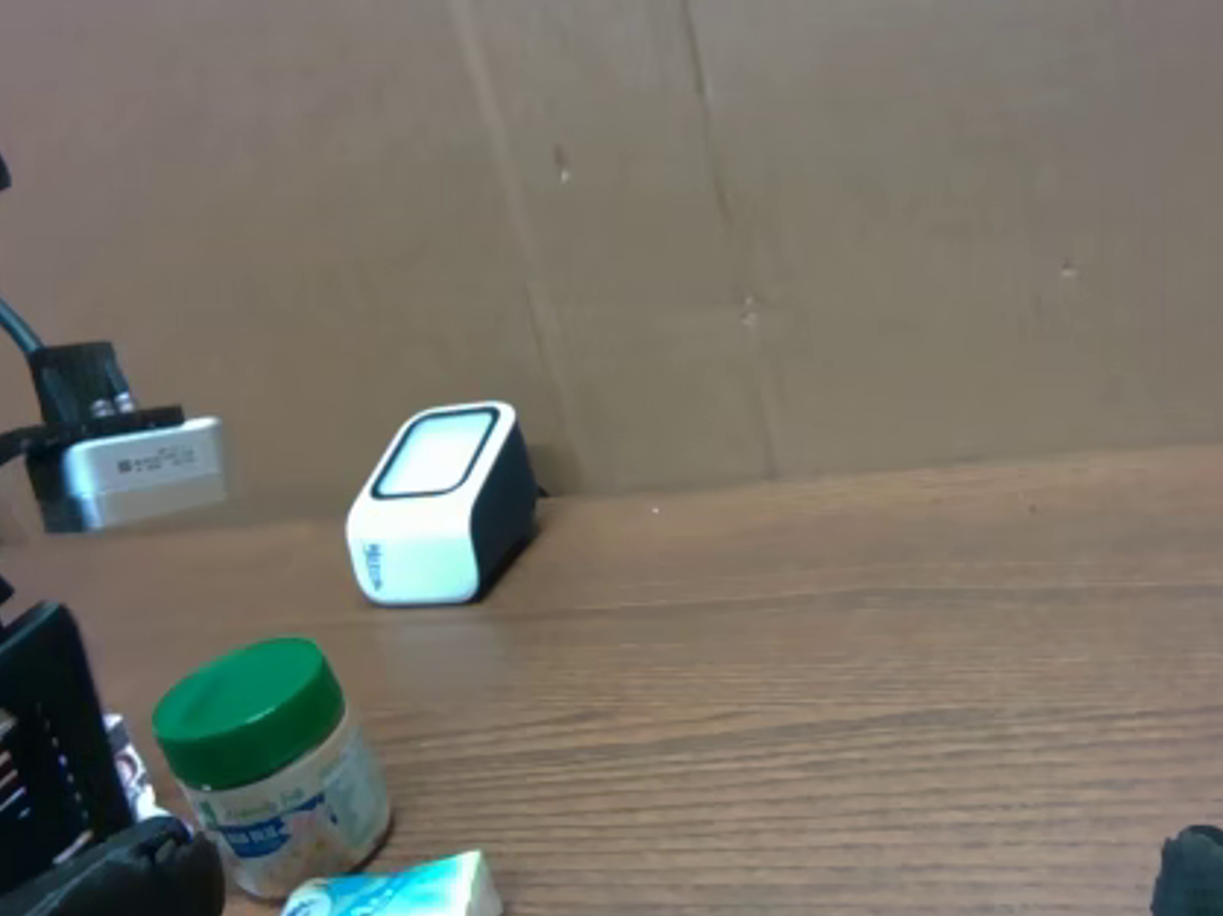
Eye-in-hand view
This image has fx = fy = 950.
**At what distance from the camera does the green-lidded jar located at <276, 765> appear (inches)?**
roughly 13.7 in

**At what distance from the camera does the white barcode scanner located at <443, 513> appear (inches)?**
roughly 22.2 in

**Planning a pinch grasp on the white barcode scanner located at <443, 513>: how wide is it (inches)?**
roughly 4.6 in

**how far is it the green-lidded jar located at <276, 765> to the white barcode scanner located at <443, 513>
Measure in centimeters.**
roughly 23.4 cm

